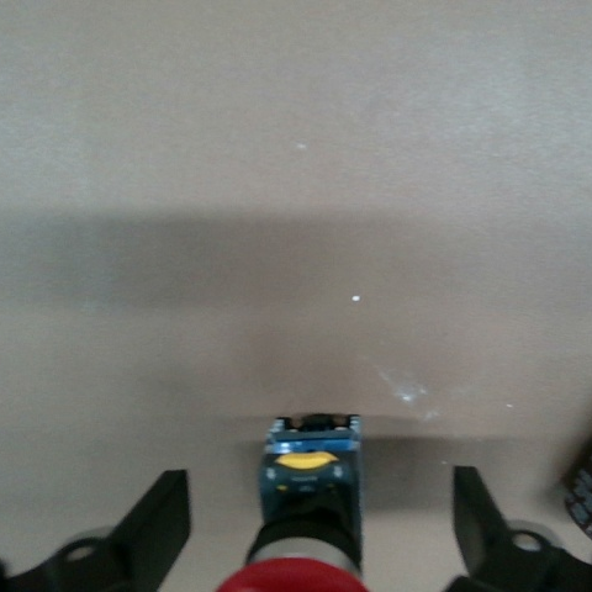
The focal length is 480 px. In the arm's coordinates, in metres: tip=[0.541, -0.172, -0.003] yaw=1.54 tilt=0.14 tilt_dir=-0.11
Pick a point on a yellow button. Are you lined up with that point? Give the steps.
Yellow button: at (301, 461)
Where the gripper would land: (324, 470)
Error right in the picture ≈ -0.003 m
Error up in the picture ≈ 0.026 m
Picture right, in the arm's axes = (cos(yaw), sin(yaw)) = (cos(1.54), sin(1.54)) = (0.031, 1.000)
Picture up, in the arm's axes = (-sin(yaw), cos(yaw)) = (-1.000, 0.031)
Move = error right × picture right + error up × picture up = -0.003 × (0.031, 1.000) + 0.026 × (-1.000, 0.031) = (-0.026, -0.002) m
Target = tip + move = (0.541, -0.172) + (-0.026, -0.002) = (0.515, -0.174) m
Distance to move = √((-0.026)² + (-0.002)²) = 0.026 m
Lined up (within 0.02 m)? 0.026 ≥ 0.02, so no
